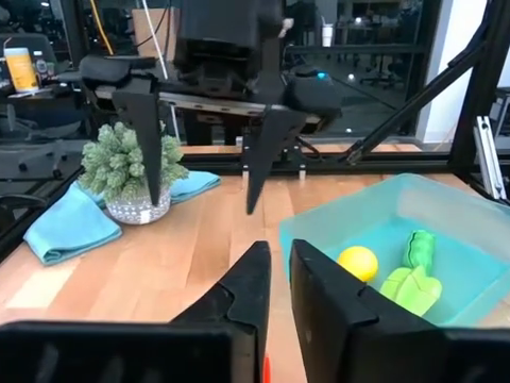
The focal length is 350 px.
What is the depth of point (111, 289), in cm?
38.6
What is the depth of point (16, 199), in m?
0.518
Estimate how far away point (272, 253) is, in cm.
44.4
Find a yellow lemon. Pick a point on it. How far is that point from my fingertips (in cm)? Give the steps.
Where the fingertips would meet: at (278, 255), depth ≈ 11.0 cm
Yellow lemon: at (357, 260), depth ≈ 36.8 cm
Ahead = object depth - fingertip depth = 36.8 - 11.0 = 25.8 cm
Right of the fingertips ≈ 10.9 cm
Down from the fingertips ≈ 5.0 cm
Straight-line distance = √(ahead² + right² + down²) = √(25.8² + 10.9² + 5.0²) = 28.5 cm
